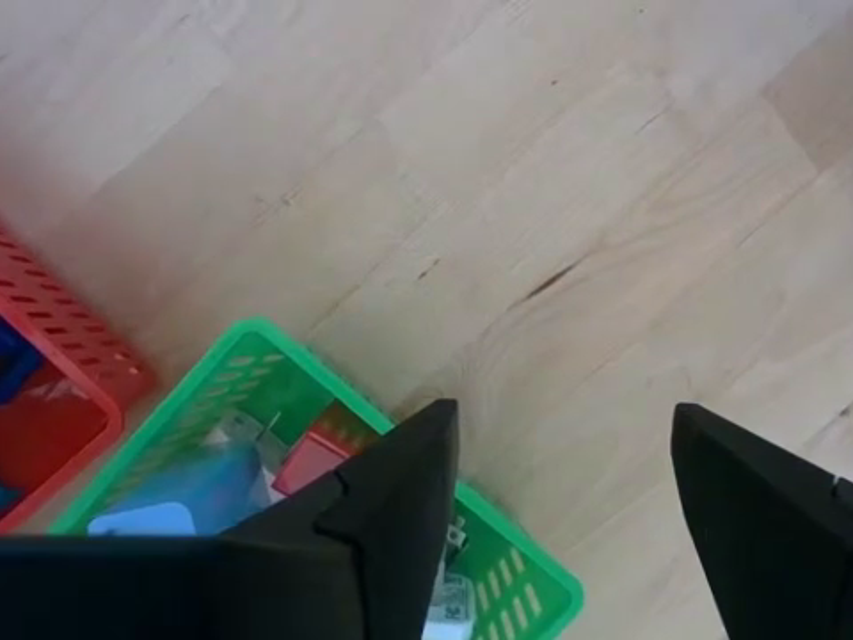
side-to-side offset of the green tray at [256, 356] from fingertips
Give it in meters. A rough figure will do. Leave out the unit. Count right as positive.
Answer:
-0.10
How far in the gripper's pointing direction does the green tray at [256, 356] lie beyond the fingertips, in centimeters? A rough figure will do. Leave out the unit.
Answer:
9
